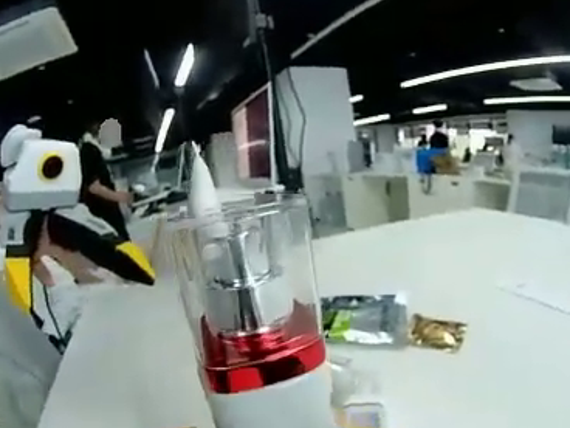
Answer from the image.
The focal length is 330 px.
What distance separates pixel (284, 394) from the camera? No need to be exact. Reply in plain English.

0.08 meters.

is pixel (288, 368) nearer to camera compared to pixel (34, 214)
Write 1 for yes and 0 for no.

1

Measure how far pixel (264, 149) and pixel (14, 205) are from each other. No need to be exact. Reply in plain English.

Approximately 0.61 meters.

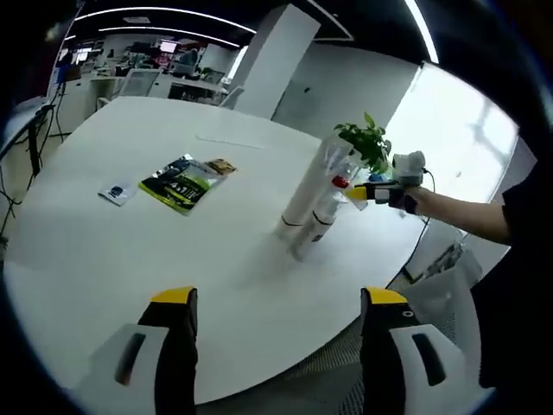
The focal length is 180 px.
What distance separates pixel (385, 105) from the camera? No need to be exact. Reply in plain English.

2.05 meters.

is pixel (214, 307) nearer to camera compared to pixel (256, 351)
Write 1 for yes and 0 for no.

0

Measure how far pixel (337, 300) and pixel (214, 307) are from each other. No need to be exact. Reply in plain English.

Approximately 0.18 meters.

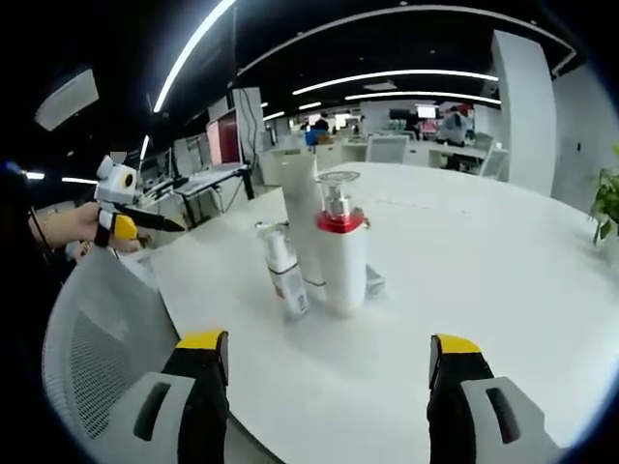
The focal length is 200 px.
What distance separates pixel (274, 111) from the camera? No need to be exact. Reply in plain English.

4.74 meters.

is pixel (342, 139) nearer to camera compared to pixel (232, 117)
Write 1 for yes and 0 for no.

0

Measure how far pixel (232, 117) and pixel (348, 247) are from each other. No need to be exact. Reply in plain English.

Approximately 0.75 meters.

